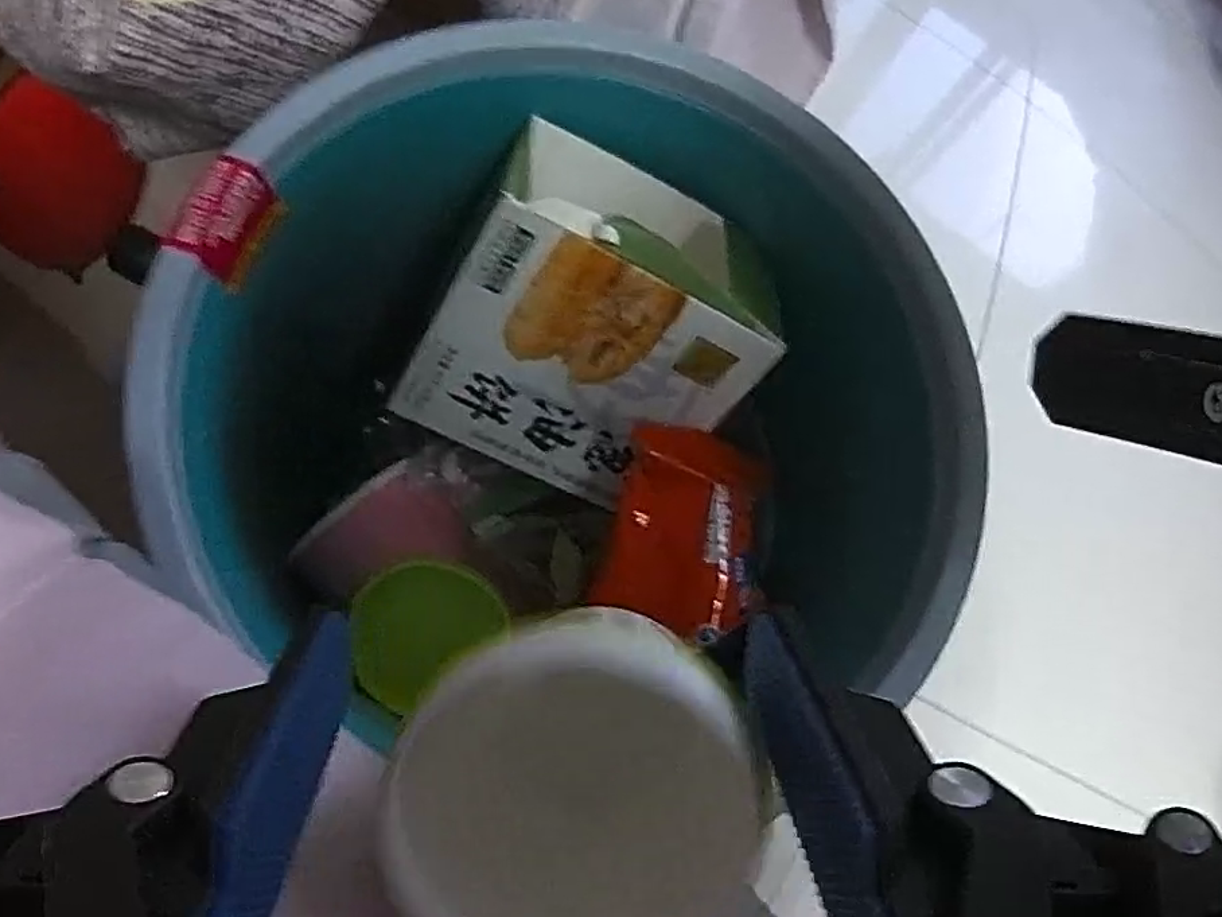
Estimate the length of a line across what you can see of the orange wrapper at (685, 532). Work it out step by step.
True size ≈ 4.5 cm
Edge pixels: (615, 513), (754, 551)
Size in the image = sqrt((754 - 615)^2 + (551 - 513)^2) = 144 px
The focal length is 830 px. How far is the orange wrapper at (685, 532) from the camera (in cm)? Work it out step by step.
Distance = focal length * true size / size in the image = 830 * 4.5 / 144 = 25.9 cm
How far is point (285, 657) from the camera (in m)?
0.099
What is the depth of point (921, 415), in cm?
23.3
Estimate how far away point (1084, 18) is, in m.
1.053
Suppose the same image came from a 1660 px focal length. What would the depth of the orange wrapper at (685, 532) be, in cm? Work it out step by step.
Distance = focal length * true size / size in the image = 1660 * 4.5 / 144 = 51.9 cm
